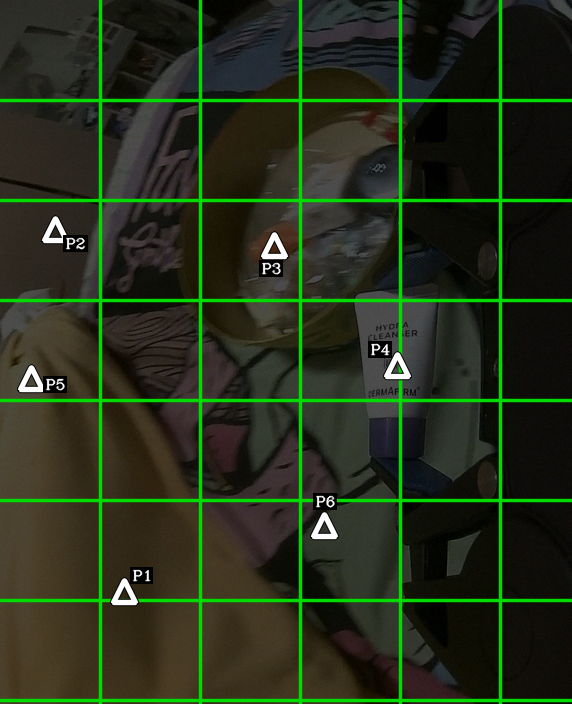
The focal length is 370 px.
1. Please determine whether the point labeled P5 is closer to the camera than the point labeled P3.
No
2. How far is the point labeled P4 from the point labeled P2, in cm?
226.4 cm
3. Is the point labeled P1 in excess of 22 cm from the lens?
Yes
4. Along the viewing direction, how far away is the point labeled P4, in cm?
13.0 cm
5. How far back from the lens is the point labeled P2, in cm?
177.8 cm
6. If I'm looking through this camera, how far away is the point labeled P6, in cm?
31.6 cm
